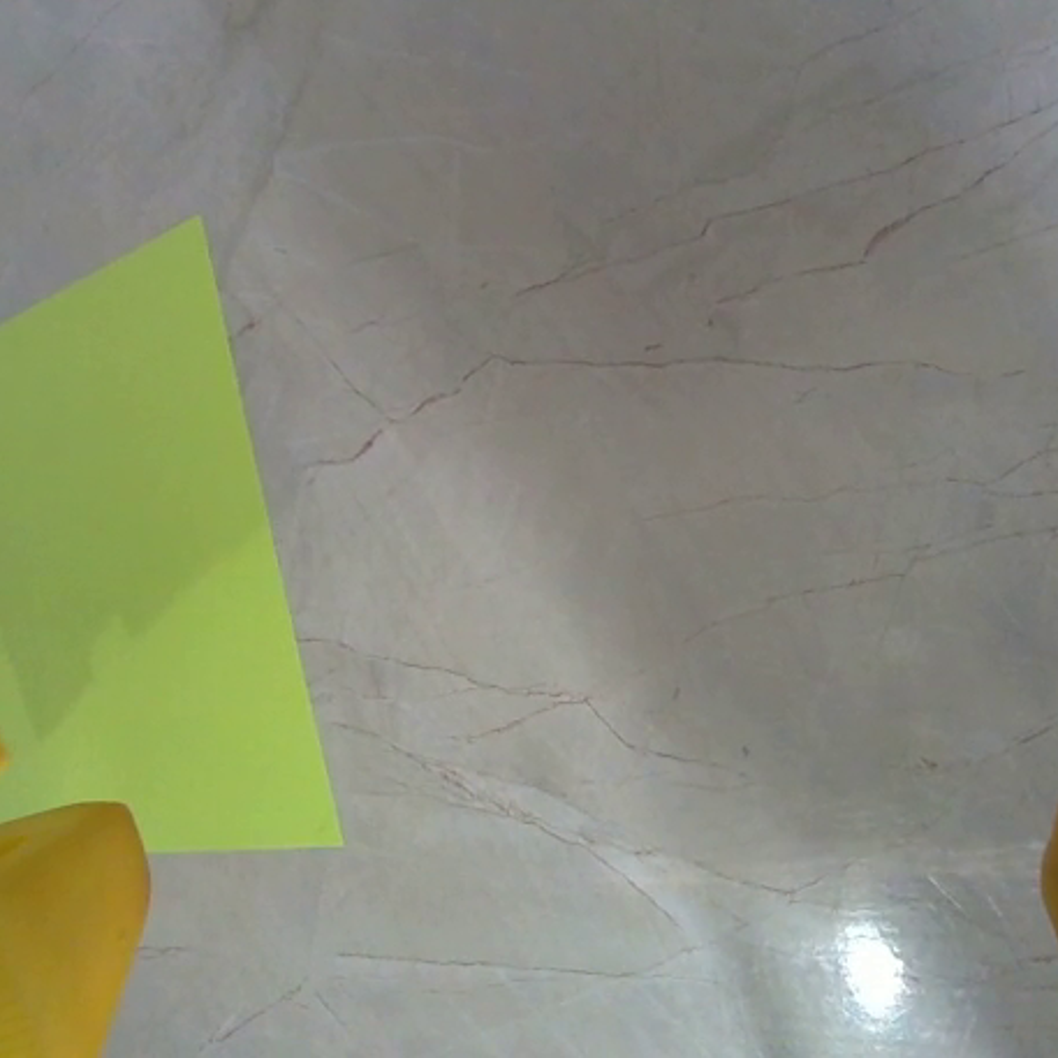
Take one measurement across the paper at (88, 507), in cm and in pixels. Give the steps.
True size ≈ 18.8 cm
Edges: (42, 304), (167, 851)
Apparent size = √((167 - 42)² + (851 - 304)²) = 561 px
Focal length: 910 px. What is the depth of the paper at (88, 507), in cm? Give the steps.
Distance = focal length · true size / apparent size = 910 · 18.8 / 561 = 30.5 cm
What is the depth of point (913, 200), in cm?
17.7
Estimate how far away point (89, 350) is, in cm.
29.5
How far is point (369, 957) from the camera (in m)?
0.26
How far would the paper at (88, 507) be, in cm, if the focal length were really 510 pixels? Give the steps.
Distance = focal length · true size / apparent size = 510 · 18.8 / 561 = 17.1 cm
